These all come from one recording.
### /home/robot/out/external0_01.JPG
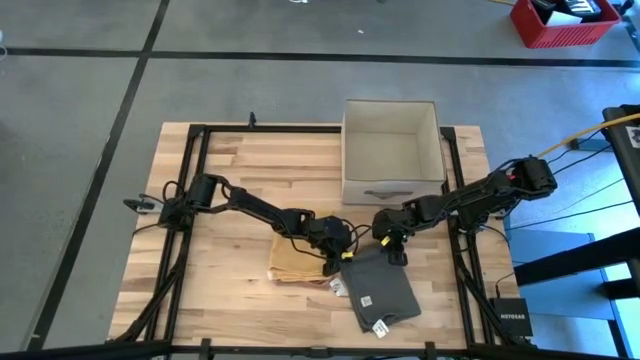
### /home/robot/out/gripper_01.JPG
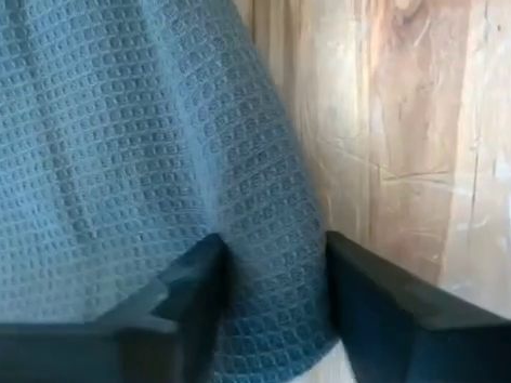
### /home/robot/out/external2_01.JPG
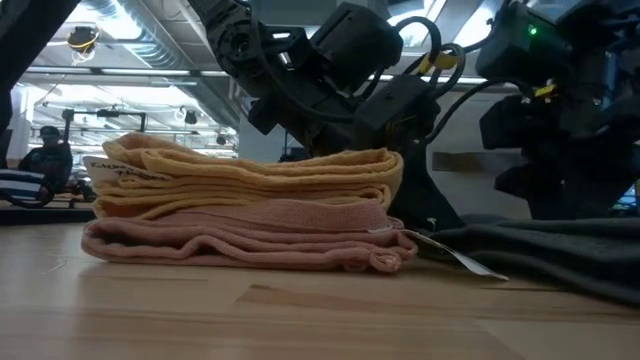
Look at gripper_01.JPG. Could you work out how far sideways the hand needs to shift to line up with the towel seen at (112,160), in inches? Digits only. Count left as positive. +2.2
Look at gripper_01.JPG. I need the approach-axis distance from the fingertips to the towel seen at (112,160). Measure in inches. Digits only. 1.0
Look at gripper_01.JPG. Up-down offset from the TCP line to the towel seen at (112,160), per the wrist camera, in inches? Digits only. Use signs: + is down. -0.9
